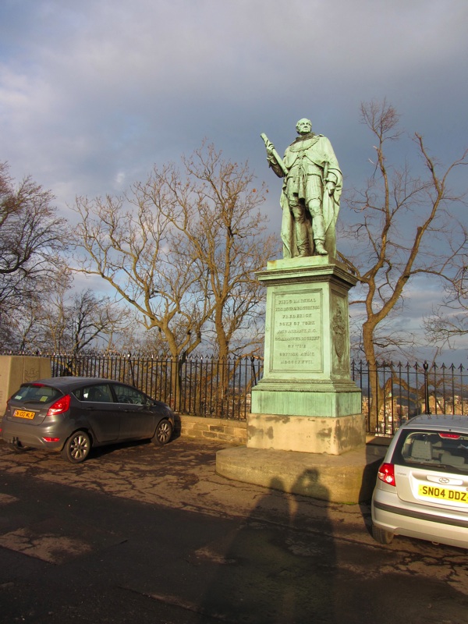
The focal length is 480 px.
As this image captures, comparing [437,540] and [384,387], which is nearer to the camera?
[437,540]

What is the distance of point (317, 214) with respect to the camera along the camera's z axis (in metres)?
8.53

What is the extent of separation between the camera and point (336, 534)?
5230 millimetres

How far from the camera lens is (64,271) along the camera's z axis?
25531 millimetres

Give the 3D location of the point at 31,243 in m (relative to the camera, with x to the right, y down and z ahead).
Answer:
(-11.27, -3.80, 26.67)

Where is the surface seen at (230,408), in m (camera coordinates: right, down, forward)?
(-0.12, 3.35, 16.64)

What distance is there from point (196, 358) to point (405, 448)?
299 inches

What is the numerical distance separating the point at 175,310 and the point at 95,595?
2120 cm

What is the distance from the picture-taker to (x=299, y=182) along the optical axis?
881 centimetres

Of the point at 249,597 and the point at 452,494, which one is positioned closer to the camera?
the point at 249,597

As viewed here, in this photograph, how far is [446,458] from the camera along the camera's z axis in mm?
4730

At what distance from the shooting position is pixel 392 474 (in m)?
4.74

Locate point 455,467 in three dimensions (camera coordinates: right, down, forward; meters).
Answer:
(2.09, 1.47, 4.52)

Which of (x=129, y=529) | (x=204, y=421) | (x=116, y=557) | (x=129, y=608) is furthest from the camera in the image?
(x=204, y=421)

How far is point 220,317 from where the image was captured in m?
23.6

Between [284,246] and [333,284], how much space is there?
1348 millimetres

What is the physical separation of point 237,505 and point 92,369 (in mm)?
9018

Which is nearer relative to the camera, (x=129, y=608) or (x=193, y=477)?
(x=129, y=608)

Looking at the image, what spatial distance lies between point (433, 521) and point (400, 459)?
24.8 inches

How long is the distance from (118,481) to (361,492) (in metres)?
3.59

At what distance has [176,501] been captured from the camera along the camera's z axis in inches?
249

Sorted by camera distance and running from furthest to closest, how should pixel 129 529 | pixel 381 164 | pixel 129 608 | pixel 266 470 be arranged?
1. pixel 381 164
2. pixel 266 470
3. pixel 129 529
4. pixel 129 608

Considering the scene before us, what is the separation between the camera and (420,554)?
477 centimetres
